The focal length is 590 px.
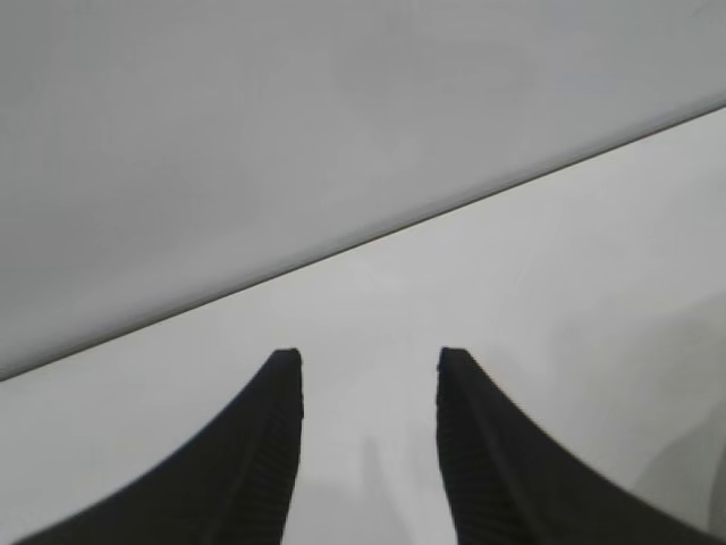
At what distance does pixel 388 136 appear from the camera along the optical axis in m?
0.288

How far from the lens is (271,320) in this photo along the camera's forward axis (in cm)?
31.1

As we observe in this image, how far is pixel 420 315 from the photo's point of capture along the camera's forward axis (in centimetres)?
31.1

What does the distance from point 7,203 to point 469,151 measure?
0.731 ft

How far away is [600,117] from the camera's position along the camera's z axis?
354 millimetres

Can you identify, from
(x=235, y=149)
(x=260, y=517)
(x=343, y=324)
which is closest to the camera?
(x=260, y=517)

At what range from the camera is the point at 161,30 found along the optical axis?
19.6cm

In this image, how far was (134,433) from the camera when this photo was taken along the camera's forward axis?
0.285 metres

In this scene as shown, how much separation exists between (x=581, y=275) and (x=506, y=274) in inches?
1.59

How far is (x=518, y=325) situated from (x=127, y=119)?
0.209 m

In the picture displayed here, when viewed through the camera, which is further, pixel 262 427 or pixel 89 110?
pixel 89 110

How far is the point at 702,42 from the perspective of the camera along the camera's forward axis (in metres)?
0.334

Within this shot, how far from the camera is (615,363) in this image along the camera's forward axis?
0.967 ft

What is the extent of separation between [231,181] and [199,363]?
98 mm

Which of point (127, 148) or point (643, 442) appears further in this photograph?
point (643, 442)

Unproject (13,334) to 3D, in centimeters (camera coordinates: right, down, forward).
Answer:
(-17.8, 3.8, 29.5)

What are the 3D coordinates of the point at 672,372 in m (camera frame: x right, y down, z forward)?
(0.150, 0.057, 0.292)

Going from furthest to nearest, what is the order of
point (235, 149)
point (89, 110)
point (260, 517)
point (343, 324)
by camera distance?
point (343, 324) → point (235, 149) → point (89, 110) → point (260, 517)

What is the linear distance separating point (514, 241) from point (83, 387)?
0.791ft

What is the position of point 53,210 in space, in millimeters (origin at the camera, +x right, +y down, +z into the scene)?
(-128, -20, 240)

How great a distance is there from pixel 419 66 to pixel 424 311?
125 millimetres

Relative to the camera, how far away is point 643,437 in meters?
0.276

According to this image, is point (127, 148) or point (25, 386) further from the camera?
point (25, 386)
